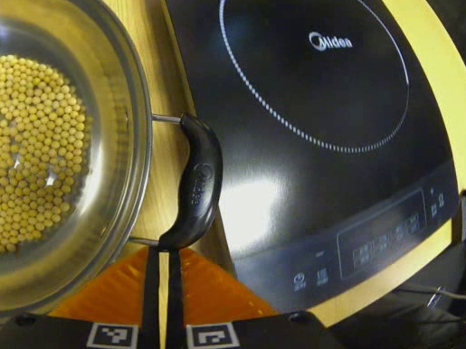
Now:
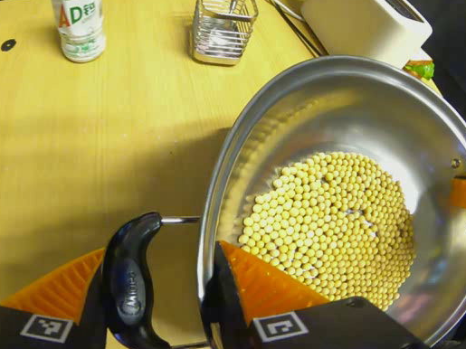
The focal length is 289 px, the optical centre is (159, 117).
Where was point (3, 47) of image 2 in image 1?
out of view
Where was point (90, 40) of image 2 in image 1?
out of view
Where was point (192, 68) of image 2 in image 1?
out of view
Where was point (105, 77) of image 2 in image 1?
out of view
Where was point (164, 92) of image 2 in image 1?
out of view
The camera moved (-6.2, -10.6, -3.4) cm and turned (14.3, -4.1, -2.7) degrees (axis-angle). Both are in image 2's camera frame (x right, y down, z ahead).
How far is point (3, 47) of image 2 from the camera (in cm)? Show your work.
In image 1: out of view, so can't triangulate
Depth by eye ≈ 41.7 cm
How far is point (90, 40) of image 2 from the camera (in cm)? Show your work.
In image 1: out of view, so can't triangulate
Depth by eye ≈ 37.3 cm
